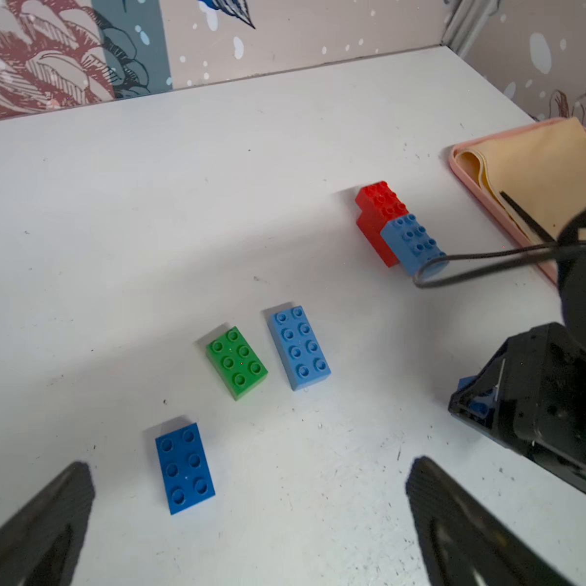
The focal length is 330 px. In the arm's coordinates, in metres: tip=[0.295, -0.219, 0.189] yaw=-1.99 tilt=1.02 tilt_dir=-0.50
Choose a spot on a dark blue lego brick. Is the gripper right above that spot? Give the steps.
Dark blue lego brick: at (183, 462)
Where the gripper would land: (216, 489)
Offset right in the image: about -0.024 m
Offset up in the image: about 0.015 m
Image right, in the arm's axes = (cos(yaw), sin(yaw)) = (cos(-1.99), sin(-1.99)) = (-0.407, -0.913)
Image up, in the arm's axes = (-sin(yaw), cos(yaw)) = (0.913, -0.407)
Move = offset right * image right + offset up * image up = -0.024 * (-0.407, -0.913) + 0.015 * (0.913, -0.407) = (0.023, 0.016) m
Goal = tip + move = (0.295, -0.219) + (0.023, 0.016) = (0.318, -0.203) m
Length of the move = sqrt(0.023^2 + 0.016^2) = 0.028 m
Lined up (within 0.02 m)? 0.028 >= 0.02, so no
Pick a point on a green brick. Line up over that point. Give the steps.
Green brick: at (232, 357)
Where the gripper would land: (216, 489)
Offset right in the image: about 0.009 m
Offset up in the image: about 0.090 m
Image right, in the arm's axes = (cos(yaw), sin(yaw)) = (cos(-1.99), sin(-1.99)) = (-0.407, -0.913)
Image up, in the arm's axes = (-sin(yaw), cos(yaw)) = (0.913, -0.407)
Move = offset right * image right + offset up * image up = 0.009 * (-0.407, -0.913) + 0.090 * (0.913, -0.407) = (0.079, -0.045) m
Goal = tip + move = (0.295, -0.219) + (0.079, -0.045) = (0.374, -0.264) m
Length of the move = sqrt(0.079^2 + (-0.045)^2) = 0.091 m
Lined up before moving (within 0.02 m)? 0.091 >= 0.02, so no
